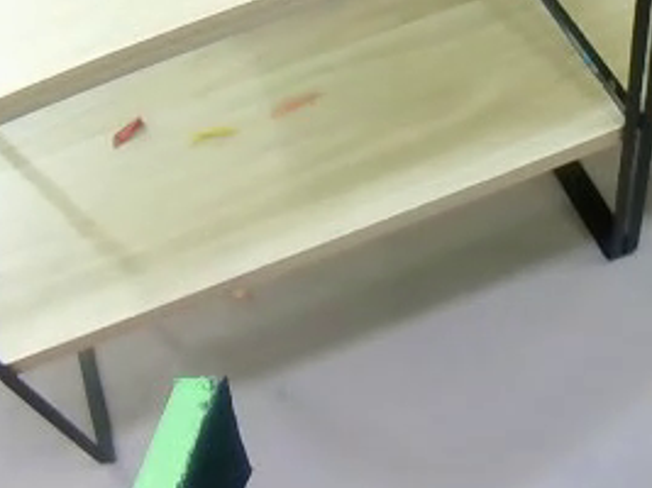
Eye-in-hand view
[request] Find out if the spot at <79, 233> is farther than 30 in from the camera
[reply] No
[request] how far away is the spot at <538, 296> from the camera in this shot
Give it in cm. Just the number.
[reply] 63.0
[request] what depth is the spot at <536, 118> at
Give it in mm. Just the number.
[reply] 512
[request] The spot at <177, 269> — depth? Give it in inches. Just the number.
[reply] 20.0
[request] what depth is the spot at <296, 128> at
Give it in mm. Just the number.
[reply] 544
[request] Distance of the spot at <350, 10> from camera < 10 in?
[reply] No
